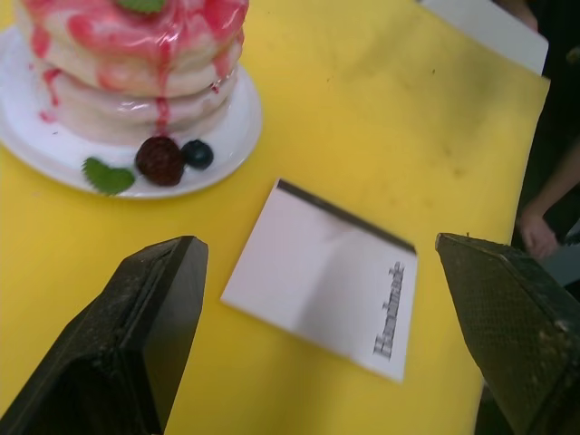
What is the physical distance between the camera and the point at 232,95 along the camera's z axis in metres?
0.192

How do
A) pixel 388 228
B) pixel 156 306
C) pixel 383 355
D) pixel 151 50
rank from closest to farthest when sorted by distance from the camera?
pixel 156 306
pixel 151 50
pixel 383 355
pixel 388 228

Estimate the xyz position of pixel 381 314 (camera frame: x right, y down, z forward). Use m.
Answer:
(0.044, 0.046, 0.169)

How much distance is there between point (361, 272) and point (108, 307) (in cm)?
13.2

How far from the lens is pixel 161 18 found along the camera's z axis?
125 mm

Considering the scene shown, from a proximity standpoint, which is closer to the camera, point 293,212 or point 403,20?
point 293,212

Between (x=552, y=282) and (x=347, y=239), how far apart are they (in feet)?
0.392

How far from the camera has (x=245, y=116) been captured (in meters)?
0.192

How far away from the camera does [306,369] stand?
0.146m

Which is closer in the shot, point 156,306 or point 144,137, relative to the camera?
point 156,306

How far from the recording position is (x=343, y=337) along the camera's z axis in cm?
15.7

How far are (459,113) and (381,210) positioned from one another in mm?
147

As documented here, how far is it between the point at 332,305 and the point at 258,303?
34mm

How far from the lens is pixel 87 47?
12.3 centimetres

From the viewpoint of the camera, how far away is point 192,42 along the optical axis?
0.442 feet

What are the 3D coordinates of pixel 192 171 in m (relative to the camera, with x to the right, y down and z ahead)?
(-0.045, -0.020, 0.166)

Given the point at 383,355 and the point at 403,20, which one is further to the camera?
the point at 403,20

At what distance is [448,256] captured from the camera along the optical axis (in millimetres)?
96

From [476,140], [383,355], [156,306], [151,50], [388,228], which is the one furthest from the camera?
[476,140]

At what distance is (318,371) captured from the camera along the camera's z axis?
0.148 meters

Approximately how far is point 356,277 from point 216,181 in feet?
0.268

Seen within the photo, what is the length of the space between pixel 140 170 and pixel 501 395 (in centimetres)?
14.4

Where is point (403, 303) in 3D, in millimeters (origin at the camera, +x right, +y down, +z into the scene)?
(56, 43, 176)
